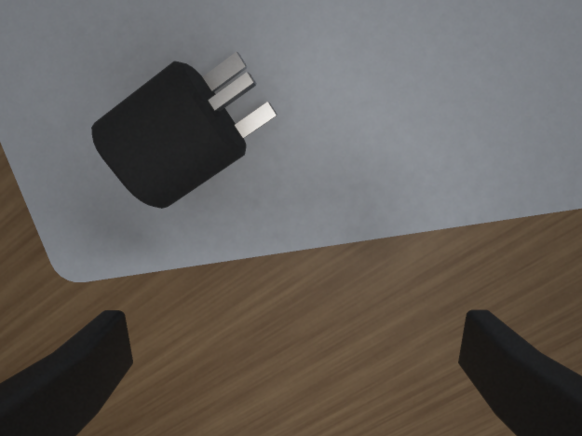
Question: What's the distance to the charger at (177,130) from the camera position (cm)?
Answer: 10.8

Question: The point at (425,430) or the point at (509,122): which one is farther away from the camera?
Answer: point at (425,430)

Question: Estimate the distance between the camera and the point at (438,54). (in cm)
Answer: 13.1

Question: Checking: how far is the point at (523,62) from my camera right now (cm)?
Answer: 13.2

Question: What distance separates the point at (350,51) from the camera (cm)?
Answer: 13.2

